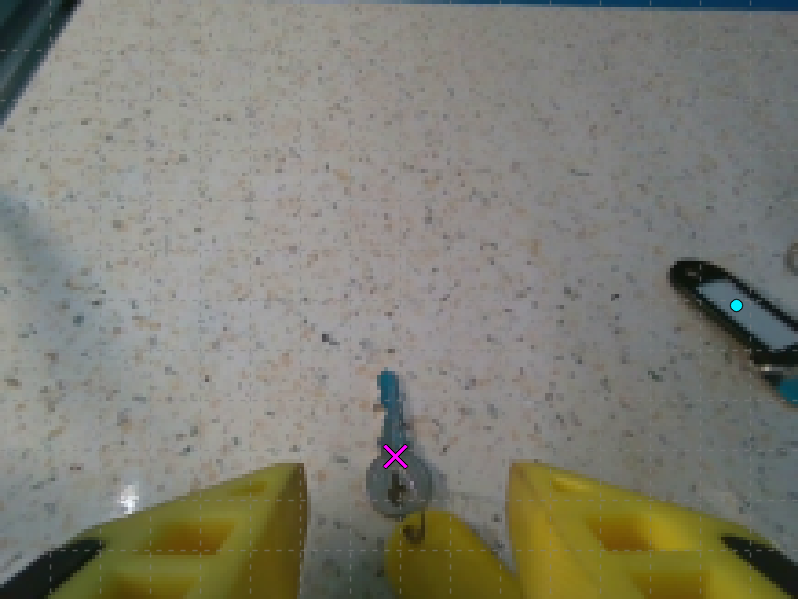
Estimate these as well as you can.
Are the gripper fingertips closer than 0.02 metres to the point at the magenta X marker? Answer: no
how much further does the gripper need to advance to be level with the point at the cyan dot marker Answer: 0.074 metres
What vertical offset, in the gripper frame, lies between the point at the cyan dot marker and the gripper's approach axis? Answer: 0.002 metres up
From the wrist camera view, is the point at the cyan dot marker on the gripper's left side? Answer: no
